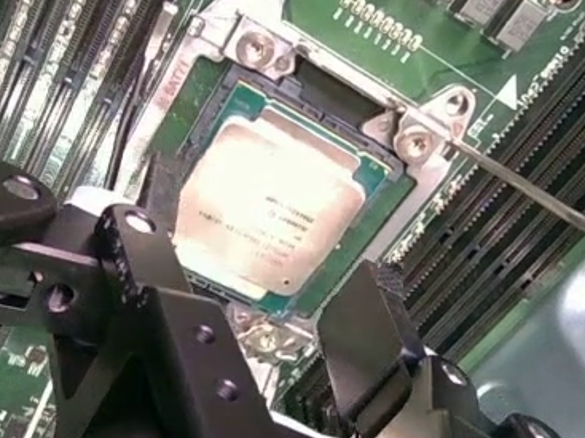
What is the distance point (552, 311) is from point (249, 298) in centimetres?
9.0

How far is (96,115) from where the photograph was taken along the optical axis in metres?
0.153

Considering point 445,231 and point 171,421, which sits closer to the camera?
point 171,421

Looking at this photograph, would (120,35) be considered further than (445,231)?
No

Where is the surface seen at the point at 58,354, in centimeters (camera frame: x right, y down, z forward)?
(-4.0, 2.3, 10.2)

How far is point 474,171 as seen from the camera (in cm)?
17.3

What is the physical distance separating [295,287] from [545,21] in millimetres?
90

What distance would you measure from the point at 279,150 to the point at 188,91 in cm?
2.6

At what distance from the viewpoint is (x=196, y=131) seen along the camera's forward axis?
15.6 centimetres

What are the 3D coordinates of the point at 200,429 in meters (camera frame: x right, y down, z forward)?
(-0.010, 0.024, 0.068)

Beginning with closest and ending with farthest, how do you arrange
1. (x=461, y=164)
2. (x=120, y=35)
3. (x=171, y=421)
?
1. (x=171, y=421)
2. (x=120, y=35)
3. (x=461, y=164)

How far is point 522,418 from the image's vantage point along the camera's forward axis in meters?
0.119

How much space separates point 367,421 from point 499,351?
0.304 ft

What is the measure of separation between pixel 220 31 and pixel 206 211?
4.4 centimetres

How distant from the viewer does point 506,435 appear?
0.115 meters

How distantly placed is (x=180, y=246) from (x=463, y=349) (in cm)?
9.5

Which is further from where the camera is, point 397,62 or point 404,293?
point 404,293

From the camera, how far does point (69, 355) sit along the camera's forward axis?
0.337 ft

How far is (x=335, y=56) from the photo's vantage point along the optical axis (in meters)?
0.154

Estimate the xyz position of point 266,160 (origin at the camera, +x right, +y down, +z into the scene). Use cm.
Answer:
(-0.6, -1.4, 15.6)

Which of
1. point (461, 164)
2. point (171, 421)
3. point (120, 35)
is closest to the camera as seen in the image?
point (171, 421)

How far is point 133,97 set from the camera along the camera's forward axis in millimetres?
152

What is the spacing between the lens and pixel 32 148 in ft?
0.505
